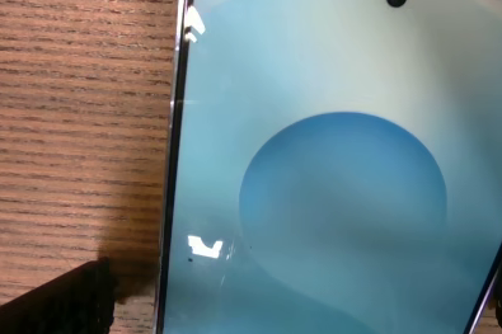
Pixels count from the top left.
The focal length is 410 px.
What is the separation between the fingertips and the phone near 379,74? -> ~0.051 m.
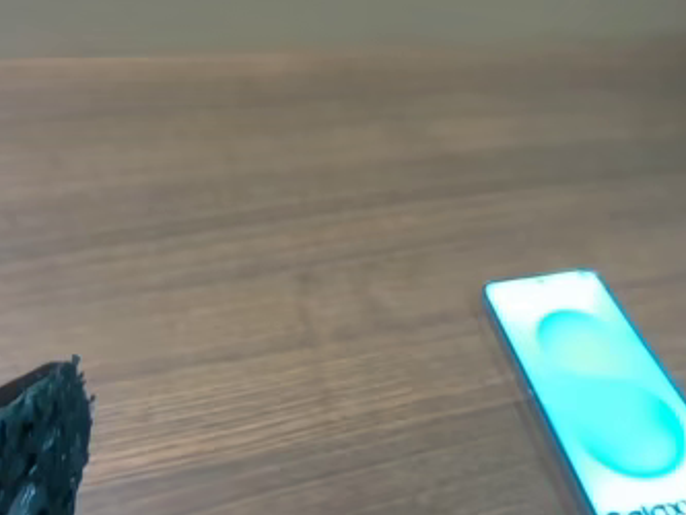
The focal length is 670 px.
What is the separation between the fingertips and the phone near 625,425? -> ~0.233 m.
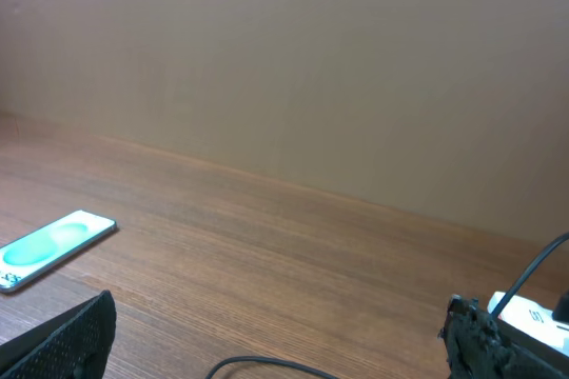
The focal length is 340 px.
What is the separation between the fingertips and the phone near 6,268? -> ~0.381 m.
